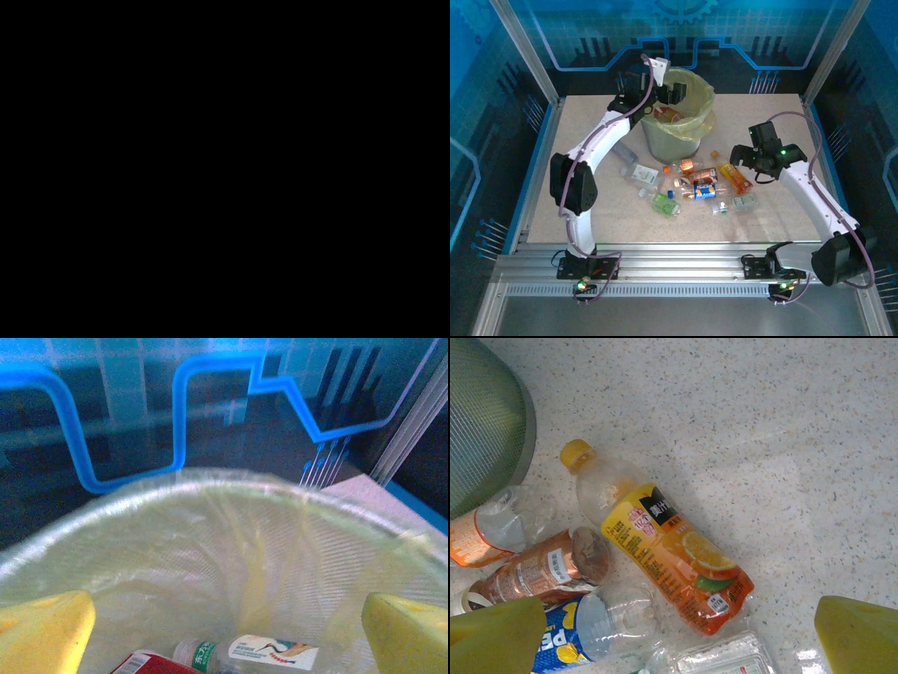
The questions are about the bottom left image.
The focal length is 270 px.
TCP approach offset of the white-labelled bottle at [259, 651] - 8.4 centimetres.
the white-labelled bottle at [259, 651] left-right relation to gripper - Right.
